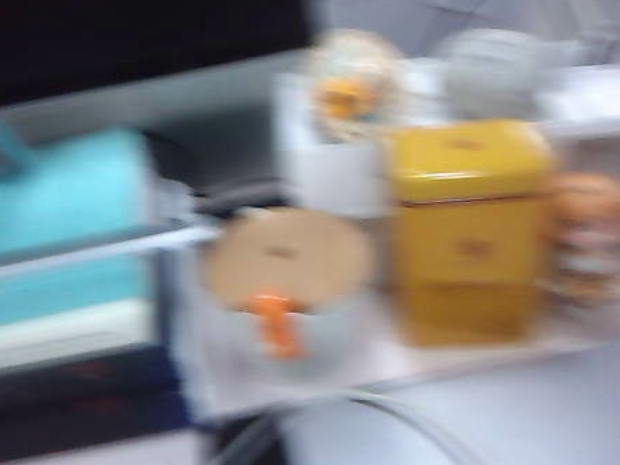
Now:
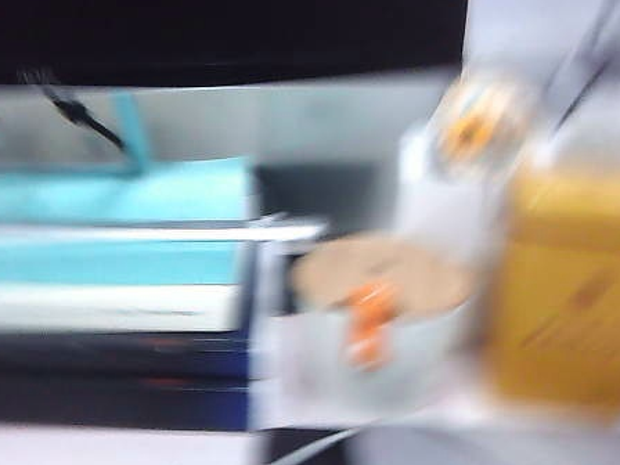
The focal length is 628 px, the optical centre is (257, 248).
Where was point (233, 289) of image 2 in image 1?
[145, 301]
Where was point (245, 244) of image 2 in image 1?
[145, 254]
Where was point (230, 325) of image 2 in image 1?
[150, 338]
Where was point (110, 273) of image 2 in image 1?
[16, 313]
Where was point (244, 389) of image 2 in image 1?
[177, 393]
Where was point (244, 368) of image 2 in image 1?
[173, 375]
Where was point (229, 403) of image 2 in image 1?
[166, 409]
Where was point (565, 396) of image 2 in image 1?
[468, 333]
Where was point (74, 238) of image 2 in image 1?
out of view
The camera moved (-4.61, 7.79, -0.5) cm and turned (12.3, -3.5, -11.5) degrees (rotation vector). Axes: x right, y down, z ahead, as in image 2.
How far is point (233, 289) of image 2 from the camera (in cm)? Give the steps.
Match in image 1: (145, 301)
Lens distortion: small
With the camera's turn undone = (145, 301) rotated by (-12.3, 3.5, 11.5) degrees = (158, 419)
Disparity in y = 419 - 289 = 130 px
Pixels from centre = 419 - 248 = 171 px
Depth = (focal length * move down - pixels from centre * move ahead) / disparity = (628 * 7.79 - 171 * (-0.5)) / 130 = (4892.12 - (-85.5)) / 130 = 4977.62 / 130 = 38.3 cm
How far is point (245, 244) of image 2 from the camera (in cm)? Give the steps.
Match in image 1: (145, 254)
Lens distortion: small
With the camera's turn undone = (145, 254) rotated by (-12.3, 3.5, 11.5) degrees = (170, 370)
Disparity in y = 370 - 244 = 126 px
Pixels from centre = 370 - 248 = 122 px
Depth = (focal length * move down - pixels from centre * move ahead) / disparity = (628 * 7.79 - 122 * (-0.5)) / 126 = (4892.12 - (-61)) / 126 = 4953.12 / 126 = 39.3 cm
